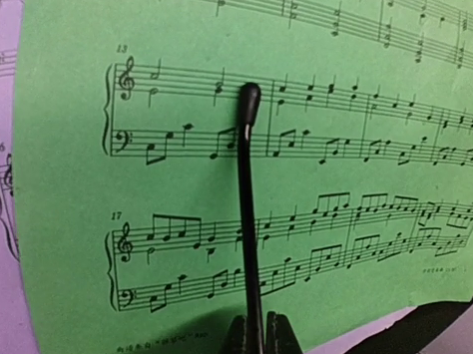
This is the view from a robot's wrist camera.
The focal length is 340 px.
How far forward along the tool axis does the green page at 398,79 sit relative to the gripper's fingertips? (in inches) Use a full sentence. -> Depth-wise, along the approach, the green page at 398,79 lies in front of the fingers by 2.3 inches.
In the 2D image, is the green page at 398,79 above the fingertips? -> Yes.
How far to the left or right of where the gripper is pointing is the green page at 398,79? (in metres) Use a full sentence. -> The lateral shift required before the jaws line up with the green page at 398,79 is 0.052 metres to the right.
